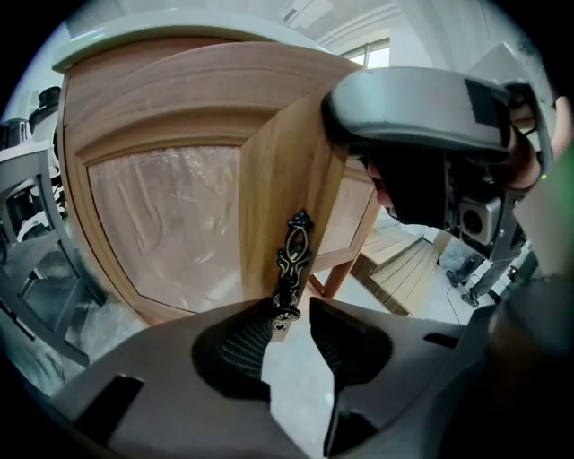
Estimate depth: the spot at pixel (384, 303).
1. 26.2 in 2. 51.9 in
1.

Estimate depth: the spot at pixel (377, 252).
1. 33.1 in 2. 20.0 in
1.

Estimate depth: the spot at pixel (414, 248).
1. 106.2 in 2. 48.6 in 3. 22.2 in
2.

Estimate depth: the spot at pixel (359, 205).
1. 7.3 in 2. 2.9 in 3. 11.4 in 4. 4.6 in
3.

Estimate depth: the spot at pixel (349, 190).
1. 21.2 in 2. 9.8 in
2.

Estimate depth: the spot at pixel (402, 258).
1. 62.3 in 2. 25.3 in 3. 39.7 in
3.

